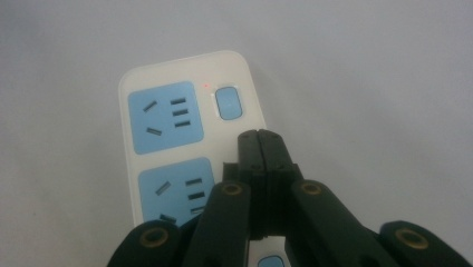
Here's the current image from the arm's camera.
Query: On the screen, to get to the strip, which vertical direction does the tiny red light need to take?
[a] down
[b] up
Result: [a] down
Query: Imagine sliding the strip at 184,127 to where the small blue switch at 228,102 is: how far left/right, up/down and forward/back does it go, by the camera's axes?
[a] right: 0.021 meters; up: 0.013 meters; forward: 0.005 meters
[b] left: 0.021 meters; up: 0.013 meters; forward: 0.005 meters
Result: [a] right: 0.021 meters; up: 0.013 meters; forward: 0.005 meters
